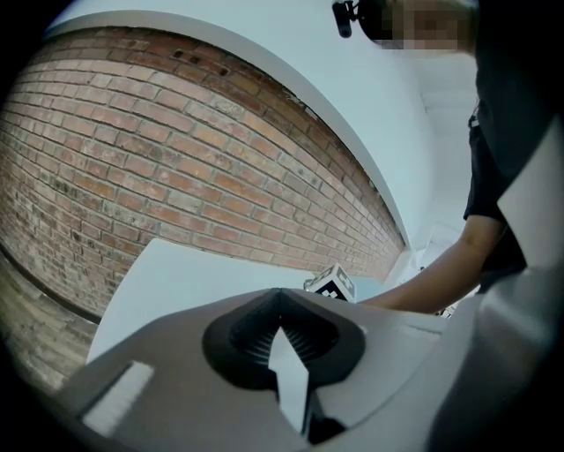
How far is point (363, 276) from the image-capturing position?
50.53 inches

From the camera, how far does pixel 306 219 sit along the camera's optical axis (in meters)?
0.628

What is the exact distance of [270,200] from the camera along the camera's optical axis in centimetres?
51.7

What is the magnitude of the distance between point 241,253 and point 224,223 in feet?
0.499

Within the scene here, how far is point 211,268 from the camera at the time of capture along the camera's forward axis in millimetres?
396

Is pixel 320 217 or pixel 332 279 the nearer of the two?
pixel 332 279

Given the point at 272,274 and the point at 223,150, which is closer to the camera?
the point at 223,150

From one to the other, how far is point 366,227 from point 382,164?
514 millimetres

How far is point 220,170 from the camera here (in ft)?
1.319

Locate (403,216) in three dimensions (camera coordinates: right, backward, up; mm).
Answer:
(1087, -936, 77)

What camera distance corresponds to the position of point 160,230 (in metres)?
0.369

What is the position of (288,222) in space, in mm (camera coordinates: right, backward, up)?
(34, -589, 11)

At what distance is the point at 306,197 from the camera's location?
23.00 inches

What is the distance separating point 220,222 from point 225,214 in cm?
3.4

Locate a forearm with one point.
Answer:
(432, 274)

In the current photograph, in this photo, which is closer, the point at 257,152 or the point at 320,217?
the point at 257,152

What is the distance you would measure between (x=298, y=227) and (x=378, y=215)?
2.654 ft

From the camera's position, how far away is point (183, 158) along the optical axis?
0.336 meters
